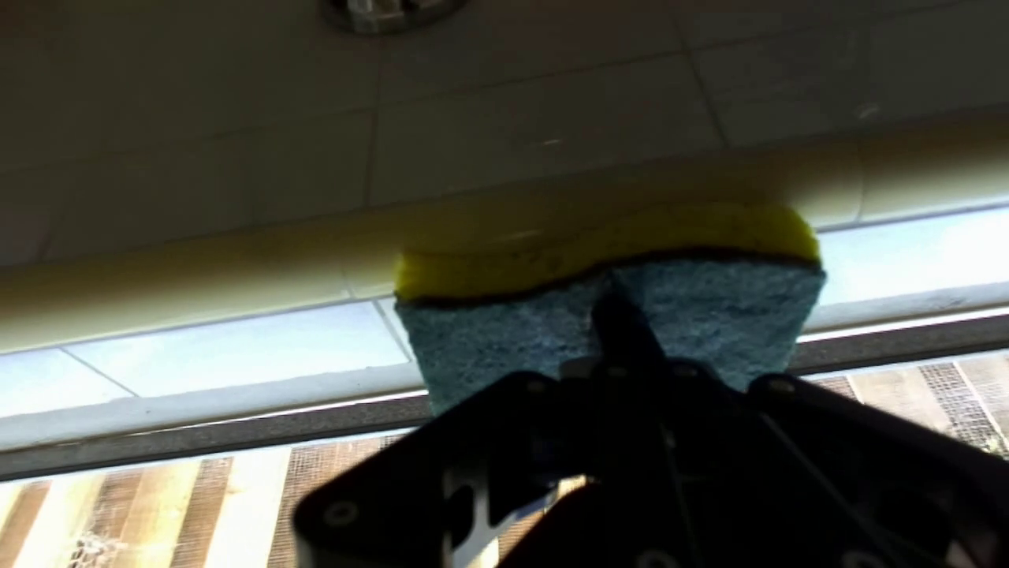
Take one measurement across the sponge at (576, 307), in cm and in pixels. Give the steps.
Real size ≈ 11.7 cm
Endpoints: (402, 321), (820, 288)
Size in the image = √((820 − 402)² + (321 − 288)²) = 419 px
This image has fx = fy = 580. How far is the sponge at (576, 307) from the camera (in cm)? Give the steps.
Distance = focal length × real size / size in the image = 580 × 11.7 / 419 = 16.2 cm
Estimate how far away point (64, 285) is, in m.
0.18
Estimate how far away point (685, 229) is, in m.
0.16
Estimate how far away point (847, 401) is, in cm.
11.5
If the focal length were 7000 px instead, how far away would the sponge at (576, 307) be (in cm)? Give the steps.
Distance = focal length × real size / size in the image = 7000 × 11.7 / 419 = 195.5 cm
